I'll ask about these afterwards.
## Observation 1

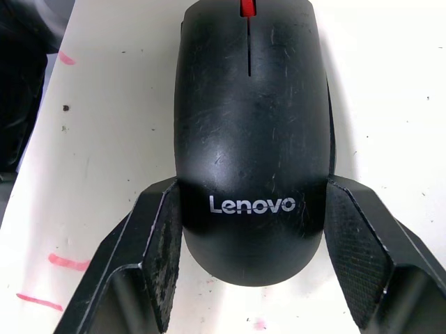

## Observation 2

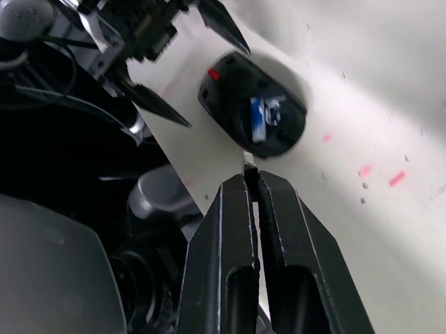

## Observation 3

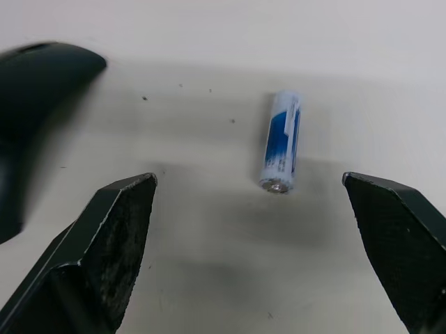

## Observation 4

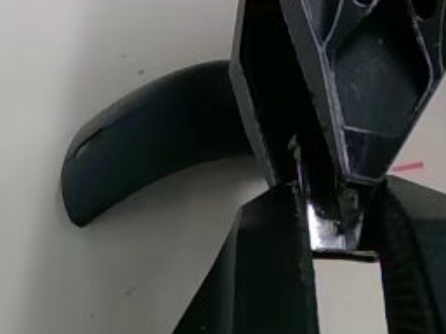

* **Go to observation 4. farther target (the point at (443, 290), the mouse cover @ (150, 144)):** mouse cover @ (150, 144)
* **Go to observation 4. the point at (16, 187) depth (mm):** 309
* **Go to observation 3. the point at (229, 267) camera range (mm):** 95
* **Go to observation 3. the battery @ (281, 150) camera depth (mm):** 107
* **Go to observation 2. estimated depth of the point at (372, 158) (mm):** 190
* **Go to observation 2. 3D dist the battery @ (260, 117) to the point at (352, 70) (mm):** 75
